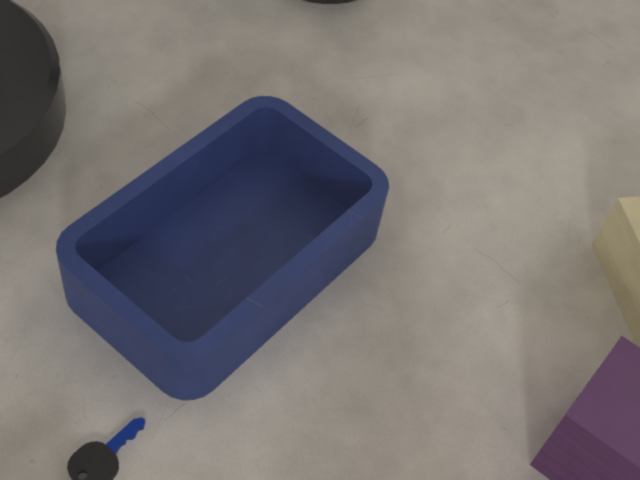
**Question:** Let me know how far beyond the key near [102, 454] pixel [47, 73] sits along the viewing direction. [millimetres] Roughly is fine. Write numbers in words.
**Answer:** Seventy-eight millimetres.

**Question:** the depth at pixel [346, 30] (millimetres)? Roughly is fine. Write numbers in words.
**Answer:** Five hundred thirty-nine millimetres.

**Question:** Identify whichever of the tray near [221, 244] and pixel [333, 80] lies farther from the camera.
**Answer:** Pixel [333, 80].

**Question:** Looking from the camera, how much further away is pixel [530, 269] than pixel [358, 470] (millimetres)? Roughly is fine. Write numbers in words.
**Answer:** Seventy-two millimetres.

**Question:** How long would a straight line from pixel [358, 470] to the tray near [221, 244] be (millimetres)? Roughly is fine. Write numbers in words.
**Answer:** One hundred twenty-five millimetres.

